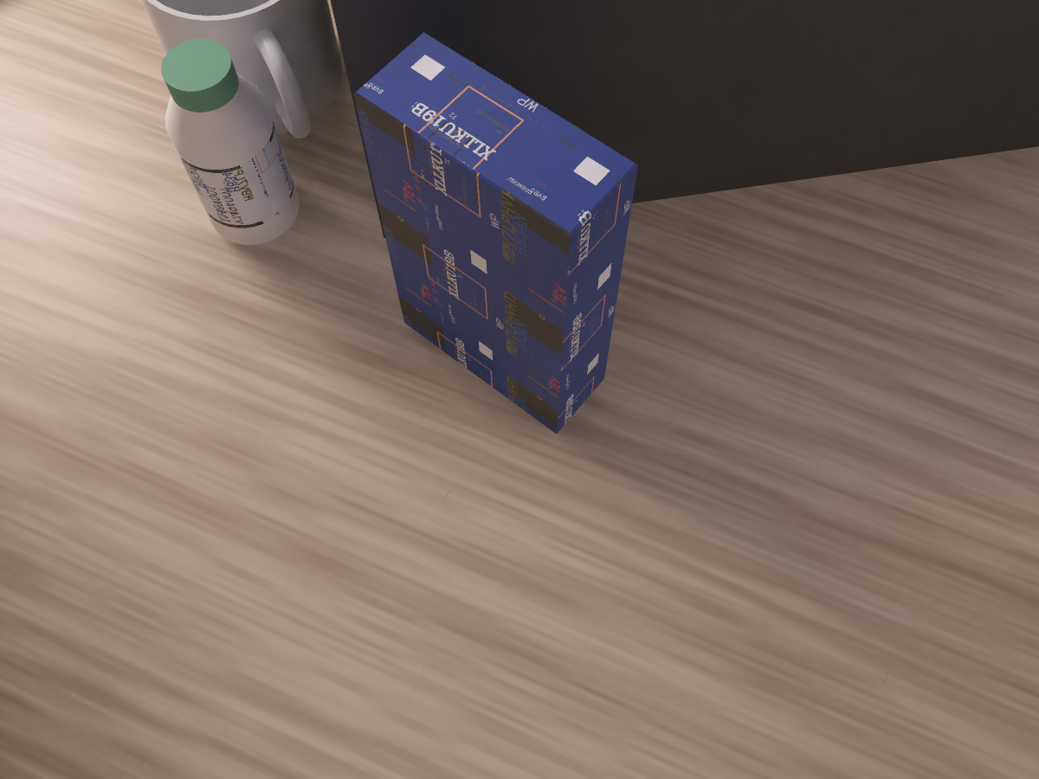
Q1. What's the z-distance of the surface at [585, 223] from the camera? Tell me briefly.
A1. Somewhere near 32.4cm.

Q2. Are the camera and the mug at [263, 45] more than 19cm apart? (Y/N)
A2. Y.

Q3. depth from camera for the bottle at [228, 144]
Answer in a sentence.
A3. It's about 44.6cm away.

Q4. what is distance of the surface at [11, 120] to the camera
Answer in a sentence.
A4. I'd estimate 54.8cm.

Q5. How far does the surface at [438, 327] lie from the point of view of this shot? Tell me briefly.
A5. About 46.3cm from the camera.

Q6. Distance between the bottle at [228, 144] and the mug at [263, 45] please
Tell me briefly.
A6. About 6.1cm, straight-line.

